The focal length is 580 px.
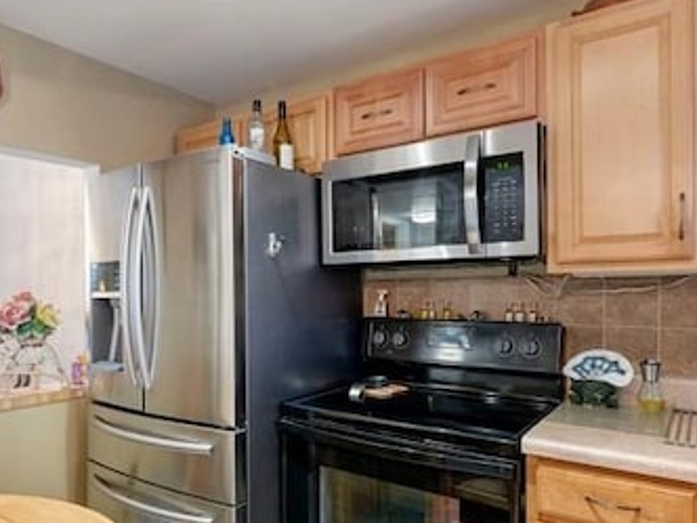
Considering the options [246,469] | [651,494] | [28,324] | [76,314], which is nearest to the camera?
[651,494]

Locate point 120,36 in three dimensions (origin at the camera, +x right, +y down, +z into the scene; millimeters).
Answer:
(-963, -934, 2334)

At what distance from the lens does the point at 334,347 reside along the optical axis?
7.81 ft

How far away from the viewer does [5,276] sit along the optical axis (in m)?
3.33

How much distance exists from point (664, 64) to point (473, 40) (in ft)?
2.71

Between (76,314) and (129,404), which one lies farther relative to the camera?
(76,314)

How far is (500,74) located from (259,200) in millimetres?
918

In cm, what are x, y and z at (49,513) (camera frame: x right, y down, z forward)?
(-81, 68, 142)

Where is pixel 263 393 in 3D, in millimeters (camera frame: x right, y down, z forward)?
(-310, 467, 1977)

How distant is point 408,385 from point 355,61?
148 cm

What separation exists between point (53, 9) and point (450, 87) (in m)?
1.50

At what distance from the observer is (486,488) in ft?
5.47

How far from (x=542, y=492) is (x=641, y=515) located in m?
0.22

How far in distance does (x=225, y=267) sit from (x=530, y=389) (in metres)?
1.19

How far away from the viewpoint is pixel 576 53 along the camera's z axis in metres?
1.93

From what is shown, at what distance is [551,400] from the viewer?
2154 millimetres

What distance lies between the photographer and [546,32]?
1.98 metres

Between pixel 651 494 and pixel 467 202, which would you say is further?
pixel 467 202

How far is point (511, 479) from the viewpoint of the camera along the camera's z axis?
5.34 feet

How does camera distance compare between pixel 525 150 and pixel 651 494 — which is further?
pixel 525 150

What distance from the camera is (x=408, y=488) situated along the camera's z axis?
1803mm

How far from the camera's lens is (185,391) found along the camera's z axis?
1966 millimetres

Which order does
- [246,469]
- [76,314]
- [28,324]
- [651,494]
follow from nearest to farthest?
[651,494], [246,469], [28,324], [76,314]
